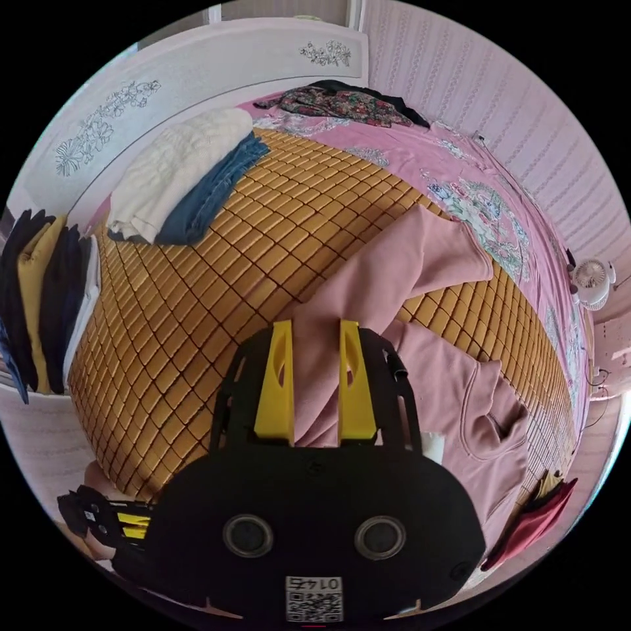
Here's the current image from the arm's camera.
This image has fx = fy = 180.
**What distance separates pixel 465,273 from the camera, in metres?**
I'd say 0.216 metres.

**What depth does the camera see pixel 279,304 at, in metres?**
Around 0.200 metres.

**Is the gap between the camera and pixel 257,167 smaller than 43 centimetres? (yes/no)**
yes

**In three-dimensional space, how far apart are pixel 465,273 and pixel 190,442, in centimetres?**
Approximately 42.5 centimetres.

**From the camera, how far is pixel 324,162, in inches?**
About 10.8 inches from the camera.

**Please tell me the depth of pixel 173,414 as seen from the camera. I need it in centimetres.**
16.2 centimetres or so.

